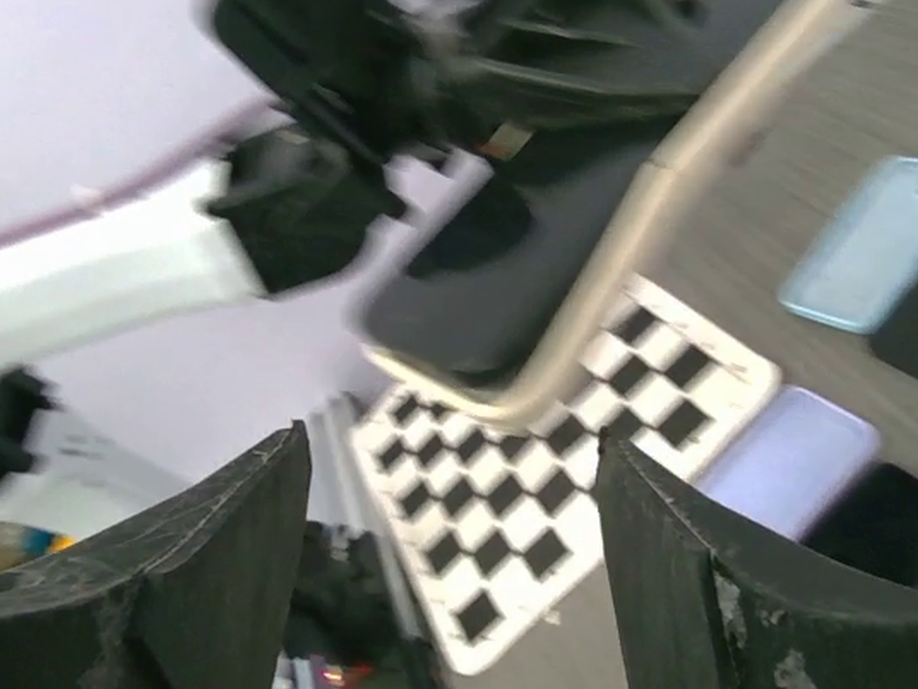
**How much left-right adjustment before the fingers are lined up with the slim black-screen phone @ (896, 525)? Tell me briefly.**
Around 0.26 meters to the right.

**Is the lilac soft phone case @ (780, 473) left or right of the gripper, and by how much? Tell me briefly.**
Looks like 0.22 meters to the right.

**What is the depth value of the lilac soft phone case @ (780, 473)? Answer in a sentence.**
It's about 0.50 meters away.

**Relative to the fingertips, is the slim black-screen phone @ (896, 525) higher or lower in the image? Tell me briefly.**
The slim black-screen phone @ (896, 525) is lower in the image.

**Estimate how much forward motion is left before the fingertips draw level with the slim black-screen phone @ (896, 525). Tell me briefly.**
Still 0.12 meters.

